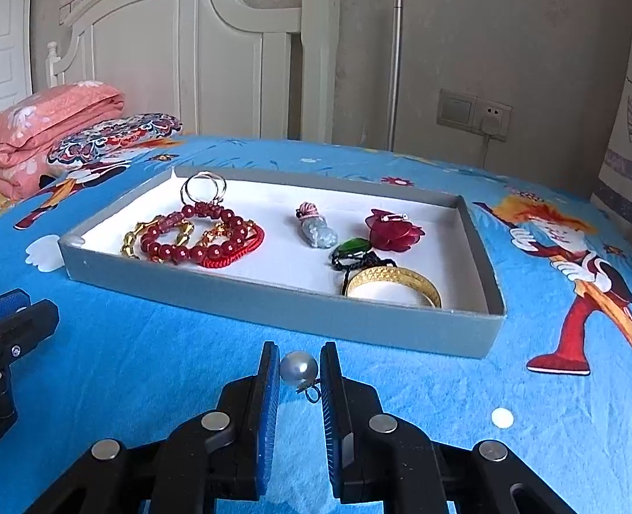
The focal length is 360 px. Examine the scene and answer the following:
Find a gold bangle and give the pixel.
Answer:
[393,284]

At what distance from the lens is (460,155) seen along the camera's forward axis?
2.556ft

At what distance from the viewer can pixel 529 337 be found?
19.5 centimetres

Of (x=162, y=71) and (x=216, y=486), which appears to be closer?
(x=216, y=486)

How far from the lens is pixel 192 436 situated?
0.067 metres

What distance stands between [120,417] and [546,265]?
337 mm

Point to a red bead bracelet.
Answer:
[194, 244]

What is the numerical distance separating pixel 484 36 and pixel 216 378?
2.761 feet

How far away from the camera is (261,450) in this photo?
0.068 metres

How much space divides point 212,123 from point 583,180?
102.7 centimetres

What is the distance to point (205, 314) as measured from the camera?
20.3 centimetres

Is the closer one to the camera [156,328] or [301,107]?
[156,328]

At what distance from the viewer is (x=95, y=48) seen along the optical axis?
1.063m

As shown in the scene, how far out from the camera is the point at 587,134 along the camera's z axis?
60.5cm

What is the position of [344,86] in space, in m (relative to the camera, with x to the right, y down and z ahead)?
(0.074, -0.431, 0.827)

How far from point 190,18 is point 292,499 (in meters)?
1.157

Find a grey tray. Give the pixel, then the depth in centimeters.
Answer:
(269, 307), 18.7 centimeters

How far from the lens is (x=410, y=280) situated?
0.228m

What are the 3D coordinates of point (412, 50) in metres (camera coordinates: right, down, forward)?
(0.229, -0.483, 0.714)

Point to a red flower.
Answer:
[393, 230]

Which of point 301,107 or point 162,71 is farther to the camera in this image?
point 162,71
